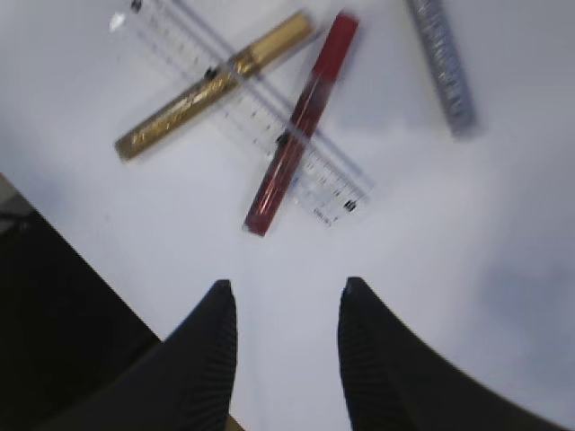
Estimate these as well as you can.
**Where does the silver glue pen located at (442,63) sit laterally compared with the fingertips (metres)?**
right by 0.079

**Project the fingertip-to-gold glue pen located at (211,85) vector onto the approach axis: how long is it (metres)?**
0.133

**Please state the horizontal and vertical adjustment that aligns the gripper's axis with the gold glue pen located at (211,85). I need it in metres.**
left by 0.035 and up by 0.032

**How far is the silver glue pen located at (442,63) beyond where the jaws currently end, along the gripper axis (metres)?**
0.121

**up/down in my cam frame to face the silver glue pen located at (442,63)**
up

